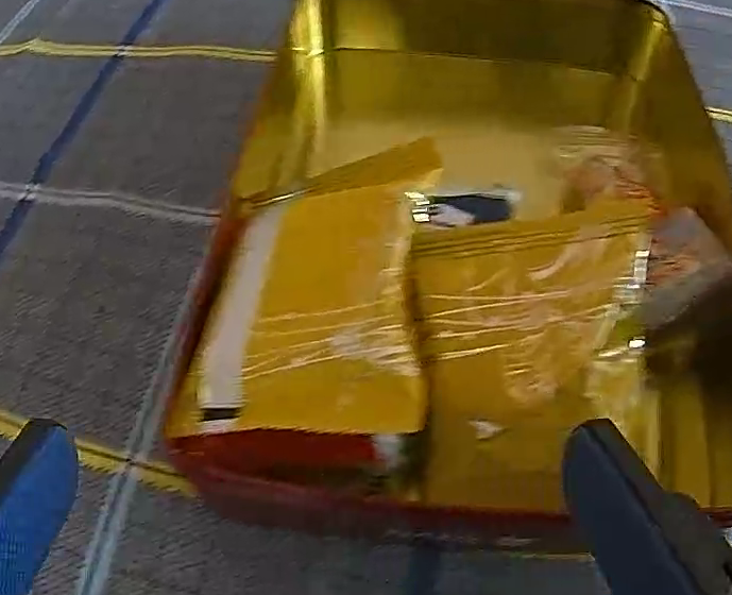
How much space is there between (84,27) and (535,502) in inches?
13.94

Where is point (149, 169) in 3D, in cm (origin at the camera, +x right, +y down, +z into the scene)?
(-9.7, -5.7, 27.9)

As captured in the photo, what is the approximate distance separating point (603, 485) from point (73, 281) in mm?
220

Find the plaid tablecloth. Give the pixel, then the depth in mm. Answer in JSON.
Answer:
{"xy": [6, 269], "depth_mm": 250}

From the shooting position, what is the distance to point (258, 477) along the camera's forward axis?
6.15 inches

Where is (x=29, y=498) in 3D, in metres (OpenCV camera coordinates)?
(-0.050, 0.031, 0.087)

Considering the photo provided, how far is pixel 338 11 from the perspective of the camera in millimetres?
291

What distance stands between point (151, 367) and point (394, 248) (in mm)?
105

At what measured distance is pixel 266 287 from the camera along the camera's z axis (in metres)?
0.185

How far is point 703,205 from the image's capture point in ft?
0.741

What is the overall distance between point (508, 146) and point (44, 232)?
0.209m

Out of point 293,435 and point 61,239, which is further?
point 61,239

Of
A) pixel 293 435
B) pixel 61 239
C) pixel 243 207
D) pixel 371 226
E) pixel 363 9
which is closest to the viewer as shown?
pixel 293 435

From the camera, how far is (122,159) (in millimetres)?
282

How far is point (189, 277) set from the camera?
0.247m

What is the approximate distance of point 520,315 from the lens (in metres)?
0.176

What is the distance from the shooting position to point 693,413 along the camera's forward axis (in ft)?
0.690

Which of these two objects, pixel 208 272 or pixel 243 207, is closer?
pixel 208 272
